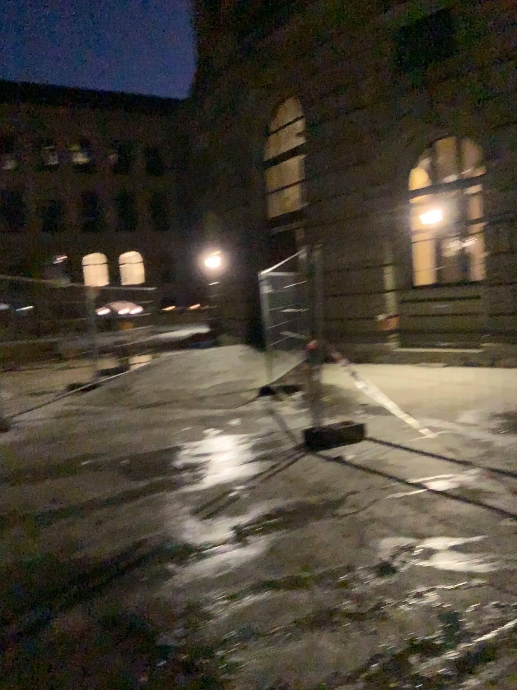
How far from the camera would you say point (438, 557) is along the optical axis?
3.16 meters

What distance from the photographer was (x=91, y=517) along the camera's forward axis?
4.08 m

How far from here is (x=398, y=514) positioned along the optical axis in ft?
12.5

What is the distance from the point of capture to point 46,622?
2.71 metres

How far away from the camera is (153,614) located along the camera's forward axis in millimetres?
2740

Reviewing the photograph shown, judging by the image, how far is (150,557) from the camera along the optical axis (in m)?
3.37

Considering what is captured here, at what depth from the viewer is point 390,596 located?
2.80 meters

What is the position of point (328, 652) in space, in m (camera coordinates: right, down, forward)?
(0.30, 1.31, 2.39)

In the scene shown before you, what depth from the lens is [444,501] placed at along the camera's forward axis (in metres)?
3.98

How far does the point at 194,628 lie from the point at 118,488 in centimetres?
227

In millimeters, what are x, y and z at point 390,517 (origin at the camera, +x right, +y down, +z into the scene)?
(875, 1183, 3773)

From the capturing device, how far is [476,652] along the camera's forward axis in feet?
7.62

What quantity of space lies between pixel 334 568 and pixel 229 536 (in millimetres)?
784

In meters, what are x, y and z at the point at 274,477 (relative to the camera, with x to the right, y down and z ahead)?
(0.14, 1.15, 4.75)
